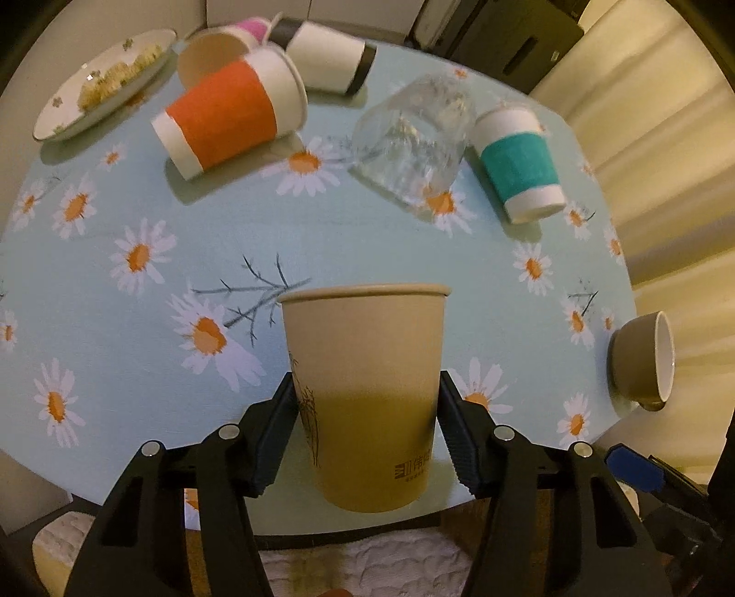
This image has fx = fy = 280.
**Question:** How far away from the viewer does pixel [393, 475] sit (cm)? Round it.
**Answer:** 9

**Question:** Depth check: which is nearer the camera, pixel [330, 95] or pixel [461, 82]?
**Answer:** pixel [330, 95]

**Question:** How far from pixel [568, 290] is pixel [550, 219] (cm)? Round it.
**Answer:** 8

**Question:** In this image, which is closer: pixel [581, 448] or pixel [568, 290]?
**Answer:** pixel [581, 448]

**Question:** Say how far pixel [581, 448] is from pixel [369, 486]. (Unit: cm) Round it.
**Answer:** 8

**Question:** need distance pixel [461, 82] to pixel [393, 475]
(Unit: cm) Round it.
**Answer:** 42

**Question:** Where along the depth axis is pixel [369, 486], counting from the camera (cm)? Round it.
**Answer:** 9

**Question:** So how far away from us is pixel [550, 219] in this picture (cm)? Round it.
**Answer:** 25

